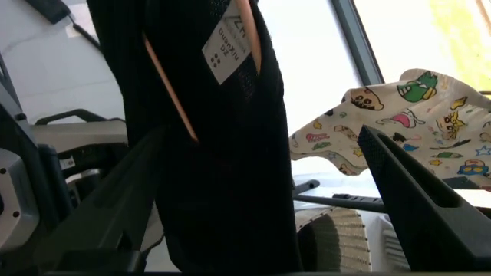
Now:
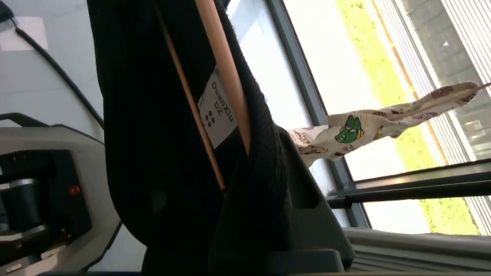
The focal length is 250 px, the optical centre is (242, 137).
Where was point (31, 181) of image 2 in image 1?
[98, 171]
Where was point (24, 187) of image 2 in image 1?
[94, 176]
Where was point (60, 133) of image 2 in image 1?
[116, 126]
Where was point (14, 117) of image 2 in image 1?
[79, 113]
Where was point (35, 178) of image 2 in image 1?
[101, 168]
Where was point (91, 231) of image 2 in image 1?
[152, 216]
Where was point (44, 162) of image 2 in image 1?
[106, 154]
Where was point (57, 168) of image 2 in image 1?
[117, 159]
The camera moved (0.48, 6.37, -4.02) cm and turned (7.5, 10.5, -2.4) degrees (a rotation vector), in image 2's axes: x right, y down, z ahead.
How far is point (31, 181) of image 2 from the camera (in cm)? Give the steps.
In image 1: (98, 171)
Lens distortion: small
Corrected for the turn = (98, 171) rotated by (-7.5, -10.5, 2.4) degrees = (21, 204)
Disparity in y = 204 - 181 = 23 px
Pixels from centre = 204 - 137 = 67 px
Depth = (focal length * move down - pixels from centre * move ahead) / disparity = (250 * 6.37 - 67 * (-4.02)) / 23 = (1592.5 - (-269.34)) / 23 = 1861.84 / 23 = 80.9 cm
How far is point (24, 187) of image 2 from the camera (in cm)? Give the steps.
In image 1: (94, 176)
Lens distortion: small
Corrected for the turn = (94, 176) rotated by (-7.5, -10.5, 2.4) degrees = (15, 210)
Disparity in y = 210 - 187 = 23 px
Pixels from centre = 210 - 137 = 73 px
Depth = (focal length * move down - pixels from centre * move ahead) / disparity = (250 * 6.37 - 73 * (-4.02)) / 23 = (1592.5 - (-293.46)) / 23 = 1885.96 / 23 = 82.0 cm
